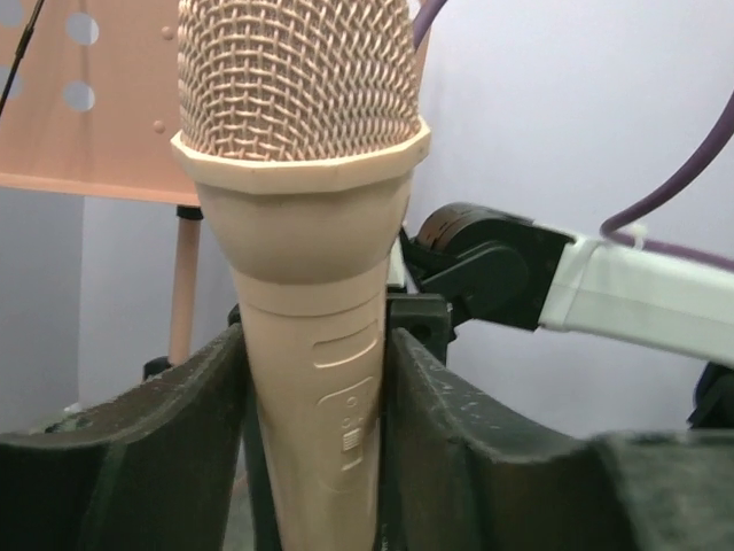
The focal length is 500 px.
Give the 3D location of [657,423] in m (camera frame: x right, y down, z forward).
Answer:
(0.363, 0.185, 0.634)

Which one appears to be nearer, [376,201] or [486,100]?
[376,201]

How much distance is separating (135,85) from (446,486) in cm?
36.5

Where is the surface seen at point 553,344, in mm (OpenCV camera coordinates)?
(235, 88, 639)

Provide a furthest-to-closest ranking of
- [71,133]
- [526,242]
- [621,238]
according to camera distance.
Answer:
1. [71,133]
2. [621,238]
3. [526,242]

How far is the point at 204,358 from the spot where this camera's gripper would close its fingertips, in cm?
4.5

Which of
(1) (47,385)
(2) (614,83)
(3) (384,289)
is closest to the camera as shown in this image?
(3) (384,289)

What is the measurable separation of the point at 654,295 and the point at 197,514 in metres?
0.284

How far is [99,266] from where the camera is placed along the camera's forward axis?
0.764 m

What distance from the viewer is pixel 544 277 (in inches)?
10.82

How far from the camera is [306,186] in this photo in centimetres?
8.2

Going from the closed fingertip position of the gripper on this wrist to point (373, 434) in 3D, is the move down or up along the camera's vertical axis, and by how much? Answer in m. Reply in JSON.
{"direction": "down", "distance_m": 0.024}

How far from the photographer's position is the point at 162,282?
74.7 centimetres

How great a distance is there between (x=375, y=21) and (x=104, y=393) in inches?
34.92

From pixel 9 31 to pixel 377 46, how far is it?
33.3cm

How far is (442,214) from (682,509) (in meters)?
0.284

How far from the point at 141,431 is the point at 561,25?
0.653 metres

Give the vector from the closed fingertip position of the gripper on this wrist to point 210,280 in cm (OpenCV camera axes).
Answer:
(-22.0, -1.1, 57.8)

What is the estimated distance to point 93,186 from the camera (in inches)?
13.39

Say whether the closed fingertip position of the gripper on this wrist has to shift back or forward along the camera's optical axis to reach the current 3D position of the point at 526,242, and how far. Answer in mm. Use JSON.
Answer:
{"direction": "forward", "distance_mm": 120}

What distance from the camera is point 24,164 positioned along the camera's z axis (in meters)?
0.318

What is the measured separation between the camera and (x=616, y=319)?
29.5 cm

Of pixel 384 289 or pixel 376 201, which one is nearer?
pixel 376 201

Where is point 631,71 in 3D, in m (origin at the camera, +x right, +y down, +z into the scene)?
(0.302, -0.233, 0.581)

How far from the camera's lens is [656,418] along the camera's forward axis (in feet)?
2.078

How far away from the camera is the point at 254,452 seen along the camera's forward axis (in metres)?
0.152

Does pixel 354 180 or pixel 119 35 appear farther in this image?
pixel 119 35
